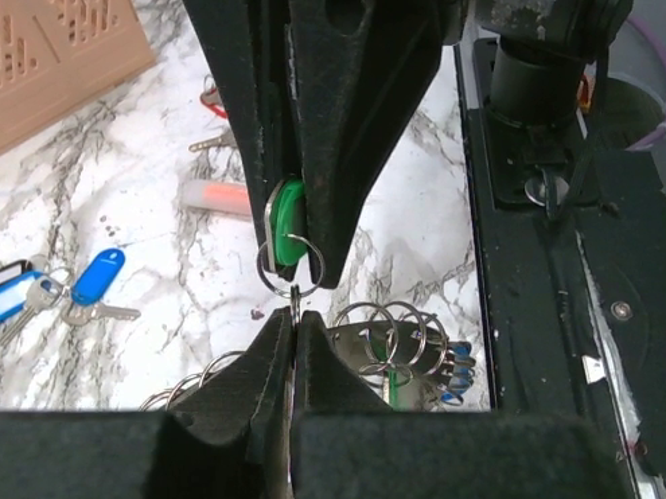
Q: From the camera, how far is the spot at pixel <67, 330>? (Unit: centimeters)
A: ~34.0 centimeters
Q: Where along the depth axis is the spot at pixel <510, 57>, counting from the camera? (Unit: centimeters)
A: ~37.1 centimeters
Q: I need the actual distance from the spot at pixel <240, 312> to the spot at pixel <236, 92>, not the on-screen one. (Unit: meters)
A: ~0.232 meters
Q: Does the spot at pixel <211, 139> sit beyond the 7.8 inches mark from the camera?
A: Yes
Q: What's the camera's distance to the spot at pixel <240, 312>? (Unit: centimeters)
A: ~33.8 centimeters
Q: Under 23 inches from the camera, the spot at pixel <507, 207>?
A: Yes
